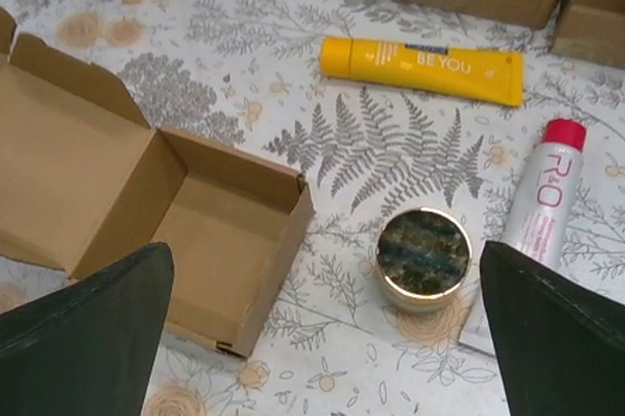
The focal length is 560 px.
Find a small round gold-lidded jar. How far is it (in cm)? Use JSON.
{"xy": [422, 254], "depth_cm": 31.9}
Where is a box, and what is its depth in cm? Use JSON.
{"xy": [21, 148], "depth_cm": 33.1}
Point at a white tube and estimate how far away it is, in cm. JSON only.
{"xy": [548, 188], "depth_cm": 35.0}
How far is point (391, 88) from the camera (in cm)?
42.0
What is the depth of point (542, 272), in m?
0.117
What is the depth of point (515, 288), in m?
0.121
